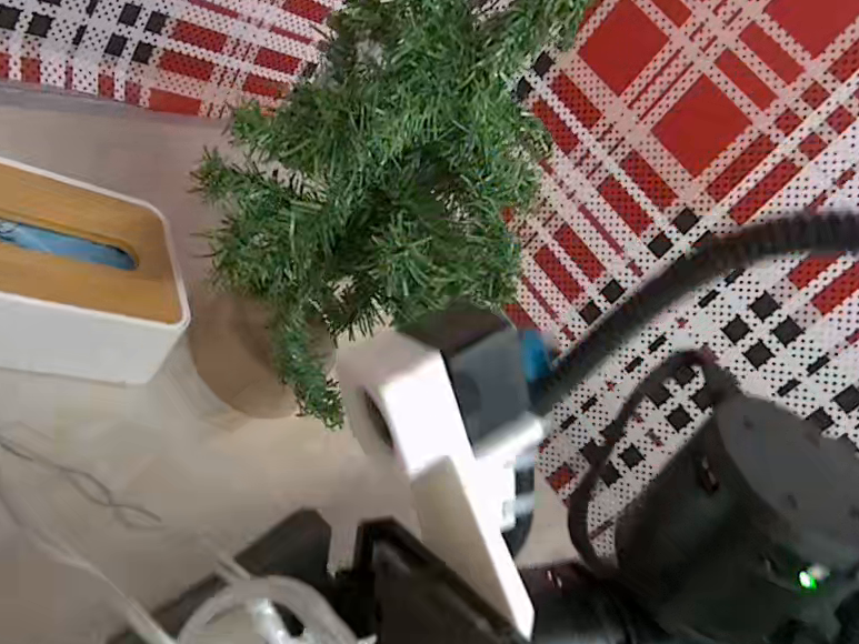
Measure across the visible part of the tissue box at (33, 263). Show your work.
Real span ≈ 13.4 cm
Endpoints: (4, 366), (59, 175)
Span in the image = √((59 - 4)² + (366 - 175)²) = 199 px
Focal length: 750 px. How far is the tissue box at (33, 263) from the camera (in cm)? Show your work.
Distance = focal length · real span / span in the image = 750 · 13.4 / 199 = 50.5 cm
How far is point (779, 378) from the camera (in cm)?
73.9
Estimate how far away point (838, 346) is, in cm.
70.8
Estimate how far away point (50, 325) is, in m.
0.47
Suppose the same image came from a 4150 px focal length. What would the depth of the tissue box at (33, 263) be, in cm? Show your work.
Distance = focal length · real span / span in the image = 4150 · 13.4 / 199 = 279.4 cm
